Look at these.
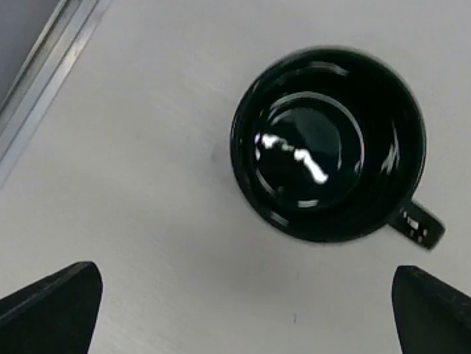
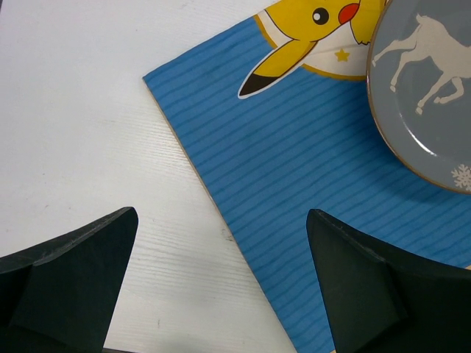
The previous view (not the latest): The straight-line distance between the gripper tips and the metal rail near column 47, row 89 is 22.8 cm.
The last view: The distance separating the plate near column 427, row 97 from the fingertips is 22.0 cm.
